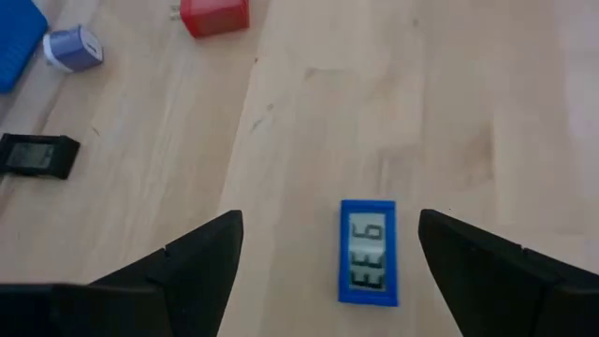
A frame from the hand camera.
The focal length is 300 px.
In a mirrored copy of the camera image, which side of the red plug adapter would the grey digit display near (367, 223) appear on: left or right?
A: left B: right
A: left

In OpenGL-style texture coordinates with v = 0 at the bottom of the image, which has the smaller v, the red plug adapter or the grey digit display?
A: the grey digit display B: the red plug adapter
A: the grey digit display

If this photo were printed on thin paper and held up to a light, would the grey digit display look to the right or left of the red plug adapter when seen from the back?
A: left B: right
A: left

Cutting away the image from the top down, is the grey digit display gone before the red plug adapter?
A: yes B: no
B: no

